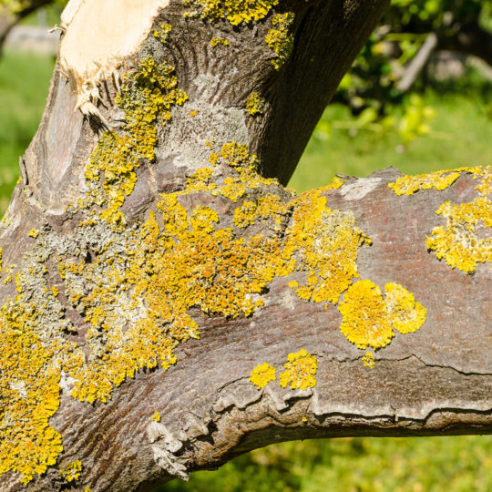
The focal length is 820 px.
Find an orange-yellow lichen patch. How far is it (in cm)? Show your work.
Location: (138, 137)
Opposite edges: (99, 215), (165, 64)
Span in the image = √((165 − 99)² + (215 − 64)²) = 165 px
Real span ≈ 6.7 cm
Distance = focal length × real span / span in the image = 820 × 6.7 / 165 = 33.3 cm
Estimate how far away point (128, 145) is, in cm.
33.4
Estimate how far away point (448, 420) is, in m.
0.290
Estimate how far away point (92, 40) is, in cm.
33.4
